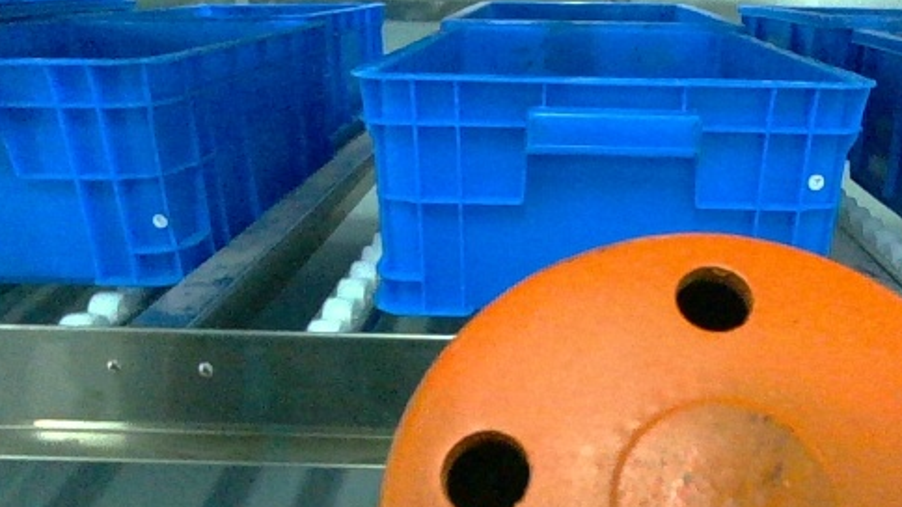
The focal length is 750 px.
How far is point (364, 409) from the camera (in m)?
0.469
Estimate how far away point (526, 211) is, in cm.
47.6
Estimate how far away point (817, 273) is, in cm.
8.4
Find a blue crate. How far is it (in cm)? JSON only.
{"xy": [535, 144], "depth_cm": 44.3}
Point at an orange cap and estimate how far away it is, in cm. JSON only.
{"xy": [701, 470], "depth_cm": 6.9}
